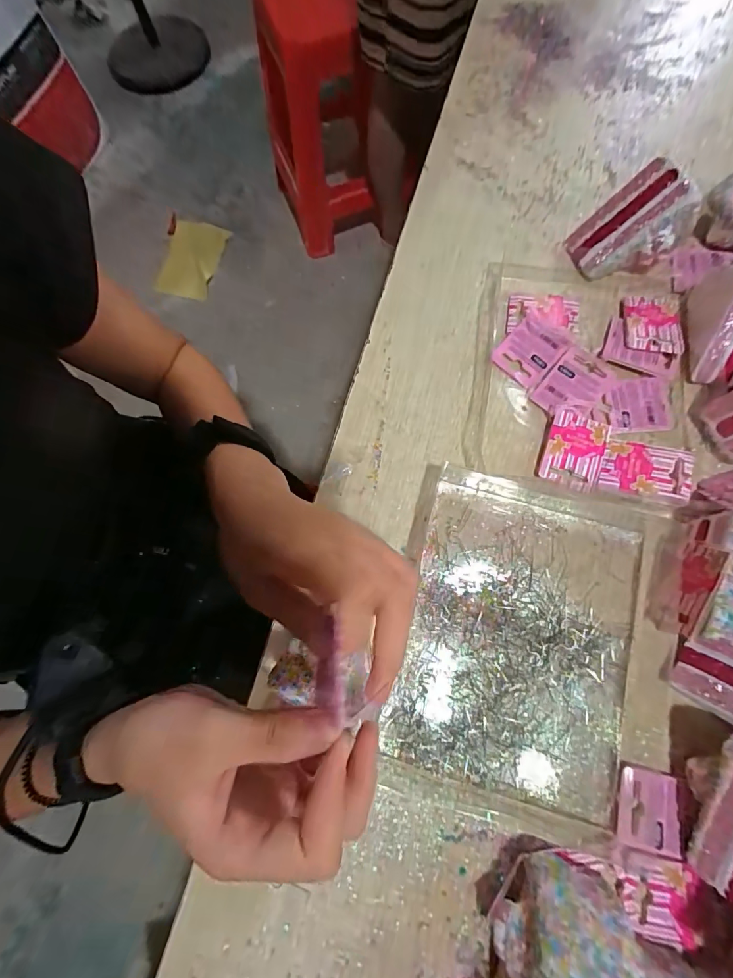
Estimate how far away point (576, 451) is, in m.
0.32
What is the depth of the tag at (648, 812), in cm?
26.2
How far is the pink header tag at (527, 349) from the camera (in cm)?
34.4
